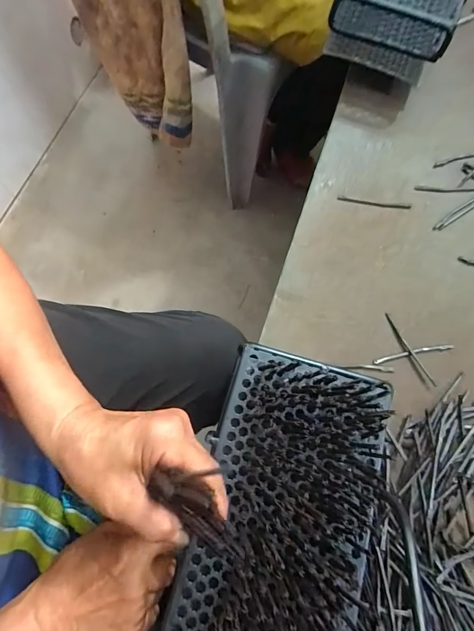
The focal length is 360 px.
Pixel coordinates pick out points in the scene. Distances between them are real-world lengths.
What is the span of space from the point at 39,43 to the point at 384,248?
1201 millimetres

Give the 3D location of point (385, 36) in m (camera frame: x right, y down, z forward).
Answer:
(0.185, -0.348, 0.451)

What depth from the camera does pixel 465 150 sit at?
0.490m

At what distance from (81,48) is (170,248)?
655 mm

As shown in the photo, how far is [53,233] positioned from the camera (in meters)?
1.028

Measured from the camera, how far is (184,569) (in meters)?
0.282

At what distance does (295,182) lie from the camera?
1.044 meters

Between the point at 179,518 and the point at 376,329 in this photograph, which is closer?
the point at 179,518

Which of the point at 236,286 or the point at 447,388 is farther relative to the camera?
the point at 236,286

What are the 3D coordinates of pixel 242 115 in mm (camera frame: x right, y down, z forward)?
(14, -483, 873)

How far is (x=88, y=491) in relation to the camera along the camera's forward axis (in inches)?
8.92

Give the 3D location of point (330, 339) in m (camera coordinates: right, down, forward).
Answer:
(0.110, 0.028, 0.423)

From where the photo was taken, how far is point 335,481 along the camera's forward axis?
304 mm

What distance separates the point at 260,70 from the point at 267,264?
0.454m

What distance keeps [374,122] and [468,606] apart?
1.859 feet

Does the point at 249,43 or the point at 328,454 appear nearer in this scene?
the point at 328,454

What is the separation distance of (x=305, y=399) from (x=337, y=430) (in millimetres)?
38

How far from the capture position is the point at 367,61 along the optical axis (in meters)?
0.481

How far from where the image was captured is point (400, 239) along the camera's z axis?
1.499 feet

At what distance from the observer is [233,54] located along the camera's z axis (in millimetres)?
671

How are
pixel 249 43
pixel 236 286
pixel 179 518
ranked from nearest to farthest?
1. pixel 179 518
2. pixel 249 43
3. pixel 236 286

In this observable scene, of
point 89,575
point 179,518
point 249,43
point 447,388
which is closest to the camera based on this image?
point 179,518

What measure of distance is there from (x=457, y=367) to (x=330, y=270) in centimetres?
18.3
